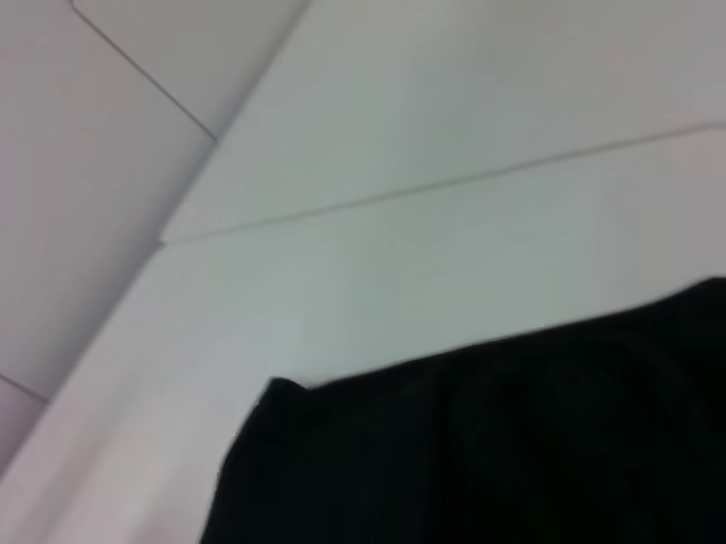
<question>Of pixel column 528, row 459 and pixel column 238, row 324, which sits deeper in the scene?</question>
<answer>pixel column 238, row 324</answer>
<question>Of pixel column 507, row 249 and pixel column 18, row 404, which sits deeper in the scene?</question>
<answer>pixel column 18, row 404</answer>
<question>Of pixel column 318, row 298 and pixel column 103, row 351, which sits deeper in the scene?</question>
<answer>pixel column 103, row 351</answer>
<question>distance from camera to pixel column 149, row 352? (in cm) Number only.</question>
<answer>64.8</answer>
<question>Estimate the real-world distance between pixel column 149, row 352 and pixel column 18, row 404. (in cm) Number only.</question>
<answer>23.8</answer>
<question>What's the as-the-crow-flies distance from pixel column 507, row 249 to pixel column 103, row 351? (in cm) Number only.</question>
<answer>49.0</answer>
